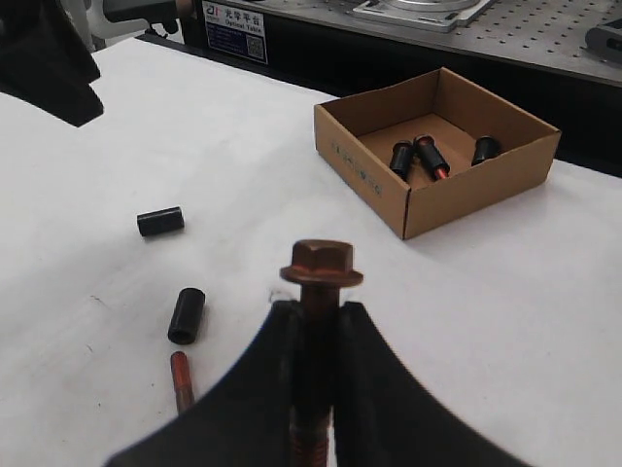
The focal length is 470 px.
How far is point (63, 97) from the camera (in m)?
0.272
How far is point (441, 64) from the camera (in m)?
0.509
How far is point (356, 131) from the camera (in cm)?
46.8
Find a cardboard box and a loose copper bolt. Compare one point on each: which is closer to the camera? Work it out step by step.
Cardboard box: pixel (457, 199), depth ≈ 36.2 cm
Loose copper bolt: pixel (182, 380), depth ≈ 27.5 cm
Depths: 27.5 < 36.2
Closer to the camera: loose copper bolt
